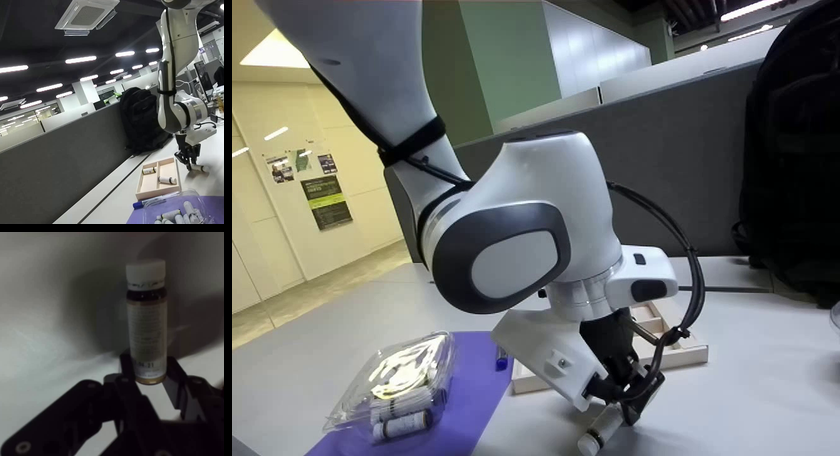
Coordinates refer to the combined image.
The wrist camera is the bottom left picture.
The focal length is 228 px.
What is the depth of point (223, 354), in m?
0.174
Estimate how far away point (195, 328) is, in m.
0.162
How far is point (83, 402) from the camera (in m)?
0.105
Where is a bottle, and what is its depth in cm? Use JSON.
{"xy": [146, 331], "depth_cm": 13.5}
